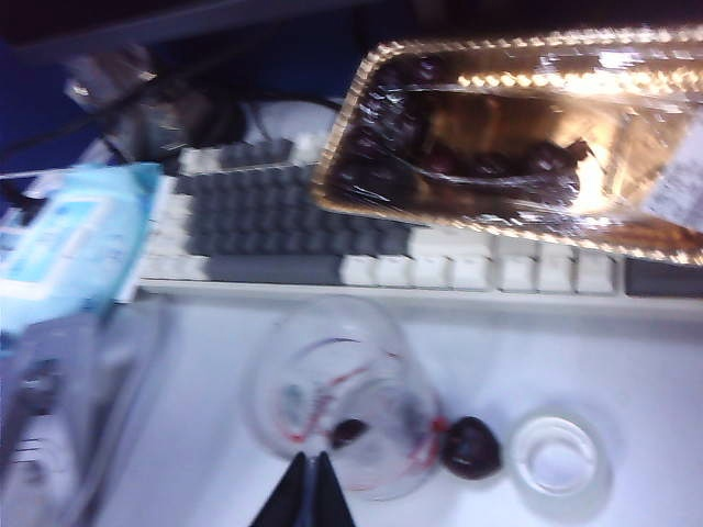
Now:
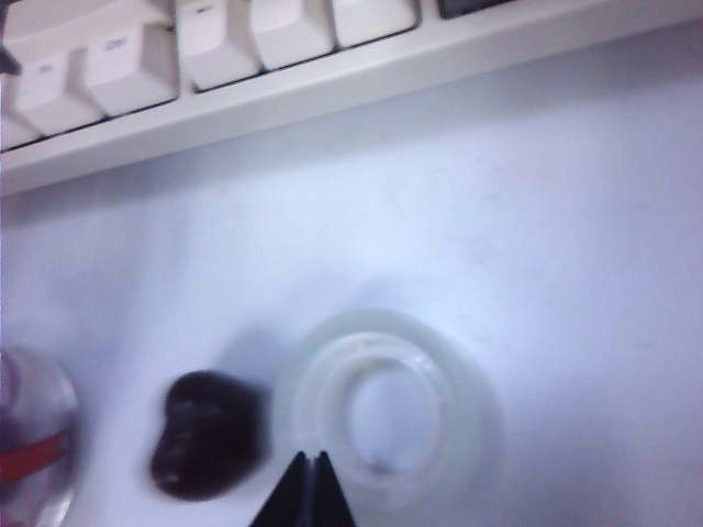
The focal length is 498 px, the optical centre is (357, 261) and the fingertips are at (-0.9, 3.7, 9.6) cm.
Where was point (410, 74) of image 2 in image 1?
[607, 313]
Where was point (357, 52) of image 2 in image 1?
[584, 297]
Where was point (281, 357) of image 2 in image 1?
[508, 420]
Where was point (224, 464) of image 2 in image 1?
[487, 463]
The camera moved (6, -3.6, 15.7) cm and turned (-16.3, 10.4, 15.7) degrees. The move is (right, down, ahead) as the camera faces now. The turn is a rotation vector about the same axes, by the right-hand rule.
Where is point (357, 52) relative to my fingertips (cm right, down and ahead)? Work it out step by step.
Same point in image 1: (584, 297)
Lens distortion: small
Without the rotation = (584, 297) rotated by (16.3, -10.4, -15.7) degrees = (471, 107)
Shift in x = 471 − 357 = 114 px
Pixels from centre = 471 − 357 = 114 px
Depth = (focal length × move right − pixels from centre × move ahead) ÷ shift = (498 × 6 − 114 × 15.7) ÷ 114 = (2988 − 1789.8) ÷ 114 = 1198.2 ÷ 114 = 10.5 cm
Right of the camera = (x − centre x) × depth ÷ focal length = (357 − 357) × 10.5 ÷ 498 = 0.0 cm
Down from the camera = (y − centre y) × depth ÷ focal length = (52 − 261) × 10.5 ÷ 498 = -4.4 cm
From the fingertips = (right, down, depth) − fingertips = (0.0, -4.4, 10.5) − (-0.9, 3.7, 9.6) = (0.9, -8.1, 0.9) cm
Between the fingers? no
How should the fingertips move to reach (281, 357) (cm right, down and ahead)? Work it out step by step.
Same point in image 1: (508, 420)
Lens distortion: small
Without the rotation = (508, 420) rotated by (16.3, -10.4, -15.7) degrees = (426, 240)
Shift in x = 426 − 281 = 145 px
Pixels from centre = 426 − 357 = 69 px
Depth = (focal length × move right − pixels from centre × move ahead) ÷ shift = (498 × 6 − 69 × 15.7) ÷ 145 = (2988 − 1083.3) ÷ 145 = 1904.7 ÷ 145 = 13.1 cm
Right of the camera = (x − centre x) × depth ÷ focal length = (281 − 357) × 13.1 ÷ 498 = -2.0 cm
Down from the camera = (y − centre y) × depth ÷ focal length = (357 − 261) × 13.1 ÷ 498 = 2.5 cm
From the fingertips = (right, down, depth) − fingertips = (-2.0, 2.5, 13.1) − (-0.9, 3.7, 9.6) = (-1.1, -1.2, 3.5) cm
Between the fingers? no
